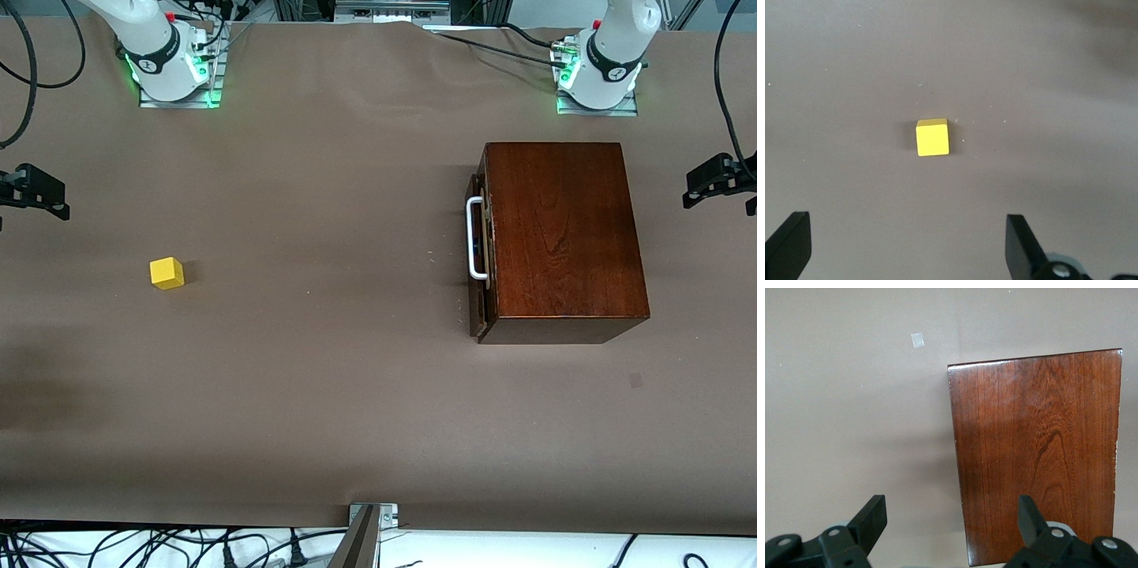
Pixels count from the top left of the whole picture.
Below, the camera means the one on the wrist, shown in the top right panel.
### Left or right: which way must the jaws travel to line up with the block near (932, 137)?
right

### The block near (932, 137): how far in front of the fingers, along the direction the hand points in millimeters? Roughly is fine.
360

